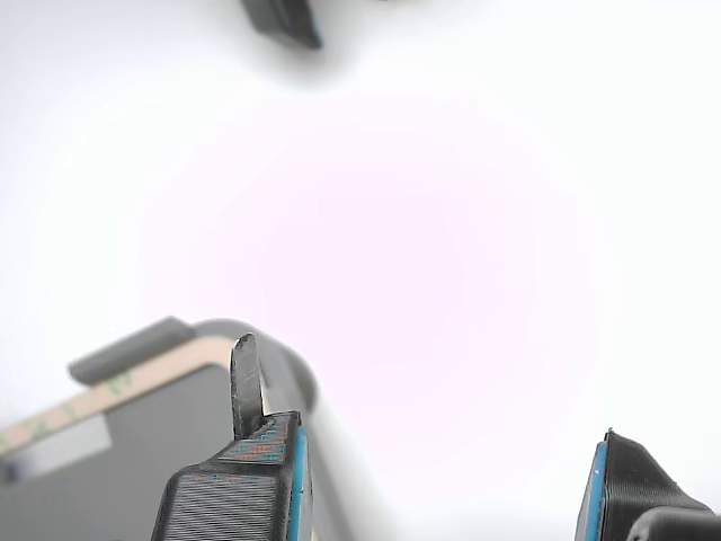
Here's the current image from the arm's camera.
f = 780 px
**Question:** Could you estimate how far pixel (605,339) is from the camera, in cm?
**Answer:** 33.9 cm.

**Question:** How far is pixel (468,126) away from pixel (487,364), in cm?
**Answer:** 11.7 cm.

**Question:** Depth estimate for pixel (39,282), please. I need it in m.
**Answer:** 0.398 m.

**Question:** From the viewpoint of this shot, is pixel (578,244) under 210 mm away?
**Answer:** No.

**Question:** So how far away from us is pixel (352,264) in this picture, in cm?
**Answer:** 36.8 cm.

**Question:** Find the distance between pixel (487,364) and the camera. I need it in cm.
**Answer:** 34.6 cm.

